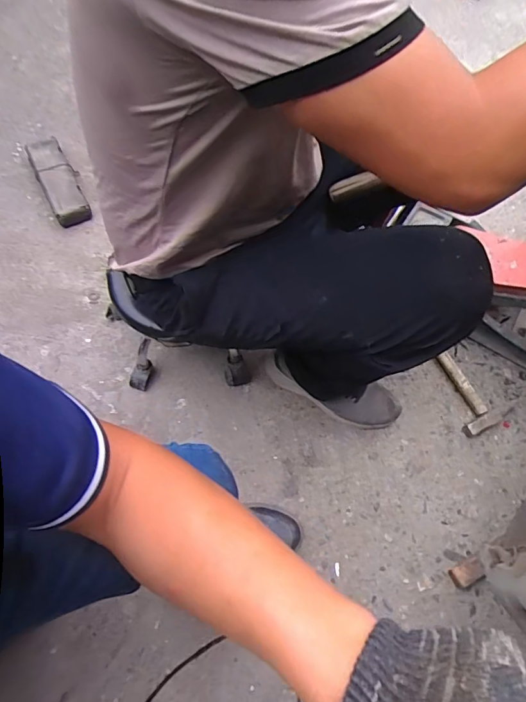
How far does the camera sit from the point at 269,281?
0.57 m

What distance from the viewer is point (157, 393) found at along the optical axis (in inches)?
37.34

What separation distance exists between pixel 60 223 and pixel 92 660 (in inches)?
34.82

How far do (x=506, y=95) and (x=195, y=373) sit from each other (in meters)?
0.77

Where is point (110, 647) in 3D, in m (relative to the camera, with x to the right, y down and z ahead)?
(-0.260, 0.505, 0.756)

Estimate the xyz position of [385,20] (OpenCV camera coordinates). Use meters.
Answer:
(0.082, -0.222, 0.299)

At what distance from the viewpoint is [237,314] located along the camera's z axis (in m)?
0.60

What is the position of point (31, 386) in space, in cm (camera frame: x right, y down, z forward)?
(-14.7, 2.3, 28.3)

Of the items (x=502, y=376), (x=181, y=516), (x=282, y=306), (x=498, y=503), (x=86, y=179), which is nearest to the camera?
(x=181, y=516)

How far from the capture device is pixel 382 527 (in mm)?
883

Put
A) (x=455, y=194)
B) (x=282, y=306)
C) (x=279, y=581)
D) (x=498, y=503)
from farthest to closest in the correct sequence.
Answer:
(x=498, y=503)
(x=282, y=306)
(x=455, y=194)
(x=279, y=581)

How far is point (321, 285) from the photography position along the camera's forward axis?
54.5 centimetres

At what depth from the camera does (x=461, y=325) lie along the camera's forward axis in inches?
20.19

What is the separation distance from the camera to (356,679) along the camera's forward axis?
0.21 metres

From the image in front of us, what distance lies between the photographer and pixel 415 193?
1.217 ft

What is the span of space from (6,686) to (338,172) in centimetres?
96.6

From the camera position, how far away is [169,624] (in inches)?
30.62

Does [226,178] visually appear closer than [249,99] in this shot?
No

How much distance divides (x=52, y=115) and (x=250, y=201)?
0.88 meters

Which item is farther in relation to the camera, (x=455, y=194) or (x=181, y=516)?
(x=455, y=194)

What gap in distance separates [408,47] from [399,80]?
2.1 cm

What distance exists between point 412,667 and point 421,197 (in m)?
0.33

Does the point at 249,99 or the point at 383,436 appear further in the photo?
the point at 383,436
